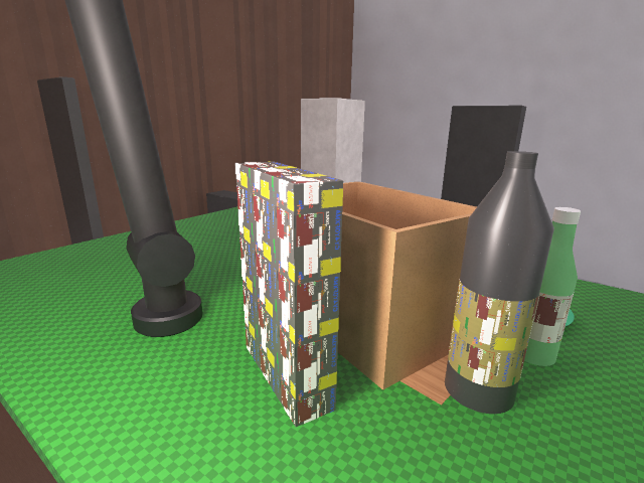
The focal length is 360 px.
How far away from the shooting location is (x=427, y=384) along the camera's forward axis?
498mm

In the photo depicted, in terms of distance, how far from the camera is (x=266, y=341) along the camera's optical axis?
479mm

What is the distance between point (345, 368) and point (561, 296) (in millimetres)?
318

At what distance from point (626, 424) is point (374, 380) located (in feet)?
0.990

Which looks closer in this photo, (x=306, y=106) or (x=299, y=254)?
(x=299, y=254)

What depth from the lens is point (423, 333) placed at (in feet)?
1.662

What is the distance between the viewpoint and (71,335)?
59.8 centimetres

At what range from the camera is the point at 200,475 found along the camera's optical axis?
1.208ft

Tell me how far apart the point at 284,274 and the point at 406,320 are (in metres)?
0.186

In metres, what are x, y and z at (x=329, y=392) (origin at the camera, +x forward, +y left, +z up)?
(0.438, -0.009, -0.182)

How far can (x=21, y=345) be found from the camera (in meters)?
0.570

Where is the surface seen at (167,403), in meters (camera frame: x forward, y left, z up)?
(0.460, 0.195, -0.204)

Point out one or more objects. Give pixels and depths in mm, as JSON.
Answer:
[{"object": "box", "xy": [292, 281], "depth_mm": 371}, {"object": "bottle", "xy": [499, 289], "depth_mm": 401}]

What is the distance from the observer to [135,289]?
2.497 ft

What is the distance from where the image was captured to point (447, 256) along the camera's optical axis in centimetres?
48.9

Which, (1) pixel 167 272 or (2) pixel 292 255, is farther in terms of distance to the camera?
(1) pixel 167 272

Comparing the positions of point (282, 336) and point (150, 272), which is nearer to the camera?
point (282, 336)

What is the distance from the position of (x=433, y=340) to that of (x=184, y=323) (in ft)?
1.301
